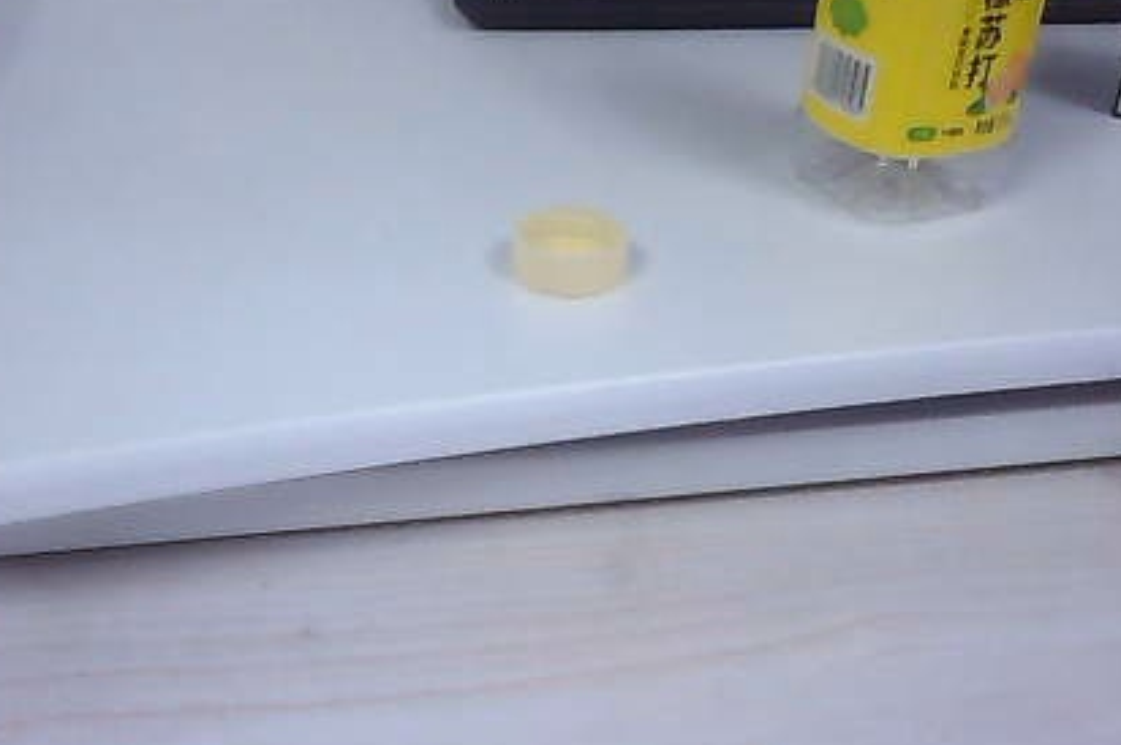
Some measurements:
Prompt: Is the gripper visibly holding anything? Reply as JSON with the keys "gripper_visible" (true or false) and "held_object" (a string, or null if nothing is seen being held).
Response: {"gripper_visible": false, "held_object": null}

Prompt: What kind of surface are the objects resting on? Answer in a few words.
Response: A smooth white tabletop

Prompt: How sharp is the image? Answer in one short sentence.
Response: The image is somewhat blurry and lacks fine detail.

Prompt: I'm wondering whether the yellow cap located at (575, 248) is less wide than 0.7 inches.
Response: No.

